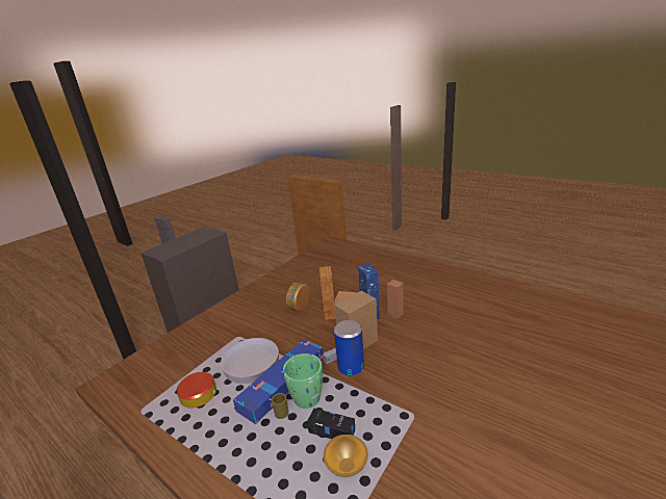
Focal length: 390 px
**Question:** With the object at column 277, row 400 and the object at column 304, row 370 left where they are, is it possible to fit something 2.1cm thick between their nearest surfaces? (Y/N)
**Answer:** N.

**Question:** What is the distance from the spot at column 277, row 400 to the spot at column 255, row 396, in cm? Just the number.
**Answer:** 4.9

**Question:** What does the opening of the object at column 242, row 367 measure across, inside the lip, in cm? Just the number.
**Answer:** 13.8

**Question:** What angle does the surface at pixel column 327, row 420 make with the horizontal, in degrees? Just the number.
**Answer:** 1

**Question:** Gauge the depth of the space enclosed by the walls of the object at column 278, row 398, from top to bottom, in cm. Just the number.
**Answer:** 3.5

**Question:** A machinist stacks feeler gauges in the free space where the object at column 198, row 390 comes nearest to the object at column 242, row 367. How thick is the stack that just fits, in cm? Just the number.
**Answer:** 3.0

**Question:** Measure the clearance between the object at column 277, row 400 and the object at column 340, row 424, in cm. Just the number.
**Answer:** 6.2

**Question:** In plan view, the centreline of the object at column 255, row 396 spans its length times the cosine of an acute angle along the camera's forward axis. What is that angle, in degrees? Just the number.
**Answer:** 39

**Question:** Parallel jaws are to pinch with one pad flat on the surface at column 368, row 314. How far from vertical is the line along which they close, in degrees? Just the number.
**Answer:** 90

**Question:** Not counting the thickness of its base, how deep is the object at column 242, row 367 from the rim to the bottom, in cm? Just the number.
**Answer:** 1.7

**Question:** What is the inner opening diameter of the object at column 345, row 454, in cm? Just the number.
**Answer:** 7.4

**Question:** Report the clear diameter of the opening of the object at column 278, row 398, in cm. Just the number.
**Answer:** 2.6

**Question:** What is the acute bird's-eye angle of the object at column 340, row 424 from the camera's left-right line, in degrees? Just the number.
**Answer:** 21

